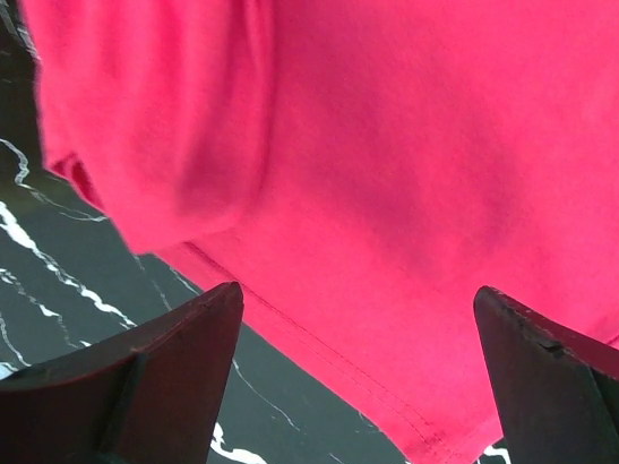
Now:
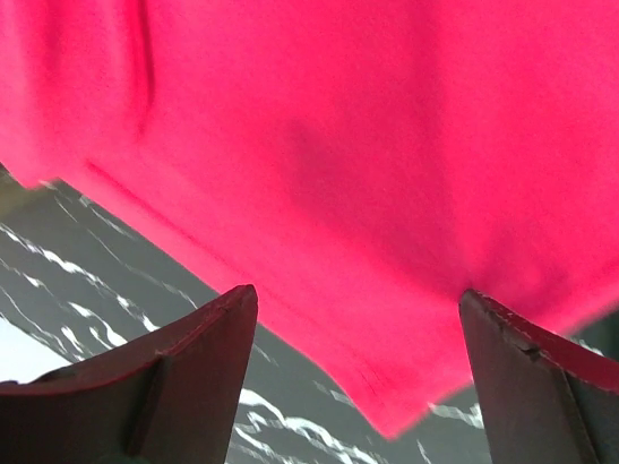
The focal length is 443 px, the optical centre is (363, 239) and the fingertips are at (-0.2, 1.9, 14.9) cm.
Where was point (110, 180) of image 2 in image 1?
[200, 254]
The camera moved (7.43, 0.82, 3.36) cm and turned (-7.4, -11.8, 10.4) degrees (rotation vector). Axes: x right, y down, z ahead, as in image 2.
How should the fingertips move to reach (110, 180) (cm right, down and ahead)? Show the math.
Match in image 1: (200, 254)
Lens distortion: small
Corrected for the turn = (200, 254) rotated by (7.4, 11.8, -10.4) degrees = (297, 217)
Disparity in x = 297 − 110 = 187 px
Pixels from centre = 297 − 363 = -66 px
Depth = (focal length × move right − pixels from centre × move ahead) ÷ disparity = (443 × 7.43 − (-66) × 3.36) ÷ 187 = (3291.49 − (-221.76)) ÷ 187 = 3513.25 ÷ 187 = 18.8 cm
Right of the camera ≈ -10.9 cm
Down from the camera ≈ -2.5 cm
Offset = (right, down, depth) − fingertips = (-10.9, -2.5, 18.8) − (-0.2, 1.9, 14.9) = (-10.7, -4.4, 3.9) cm
If I closed now, would that point be between the fingertips? no
